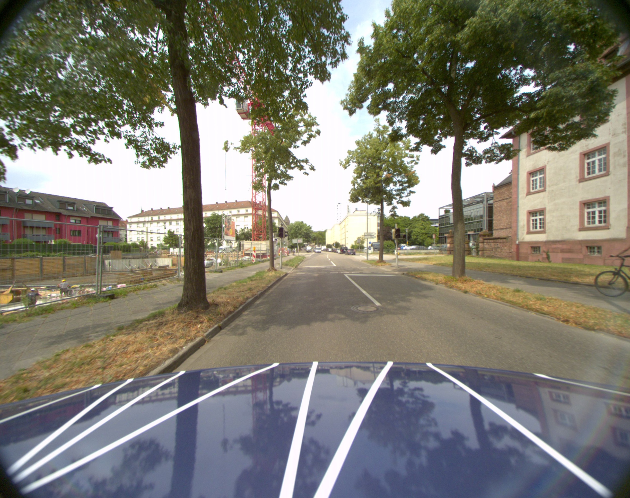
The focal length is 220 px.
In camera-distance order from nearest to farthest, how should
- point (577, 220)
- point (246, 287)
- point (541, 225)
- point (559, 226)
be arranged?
point (246, 287) < point (577, 220) < point (559, 226) < point (541, 225)

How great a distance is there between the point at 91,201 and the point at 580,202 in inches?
3321

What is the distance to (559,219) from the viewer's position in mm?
16468

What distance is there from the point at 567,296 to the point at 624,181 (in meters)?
13.6

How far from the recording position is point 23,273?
3033cm

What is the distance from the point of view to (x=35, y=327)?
4390 millimetres

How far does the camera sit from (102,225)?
51.5m

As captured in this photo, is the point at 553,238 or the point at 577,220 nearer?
the point at 577,220

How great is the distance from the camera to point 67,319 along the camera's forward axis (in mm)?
4922

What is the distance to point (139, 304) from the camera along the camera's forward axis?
6.09 m

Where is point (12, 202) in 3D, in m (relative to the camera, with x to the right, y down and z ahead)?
(-54.40, -8.75, 39.55)

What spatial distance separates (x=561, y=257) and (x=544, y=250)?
4.34 ft

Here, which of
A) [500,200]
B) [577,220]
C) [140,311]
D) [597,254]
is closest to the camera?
[140,311]

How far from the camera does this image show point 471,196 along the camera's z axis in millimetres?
71311

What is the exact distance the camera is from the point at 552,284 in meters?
8.26

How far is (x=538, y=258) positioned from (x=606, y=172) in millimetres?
6876

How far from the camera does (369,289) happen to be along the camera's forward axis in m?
8.42

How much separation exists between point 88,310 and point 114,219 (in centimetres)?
6746

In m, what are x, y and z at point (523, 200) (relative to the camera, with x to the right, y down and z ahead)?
(18.06, -4.47, 19.28)

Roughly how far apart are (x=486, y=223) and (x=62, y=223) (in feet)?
343

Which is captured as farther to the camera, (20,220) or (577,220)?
(20,220)

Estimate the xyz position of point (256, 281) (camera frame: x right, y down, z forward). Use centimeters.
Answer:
(-279, 139, 1039)

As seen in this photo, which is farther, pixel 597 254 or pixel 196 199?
pixel 597 254
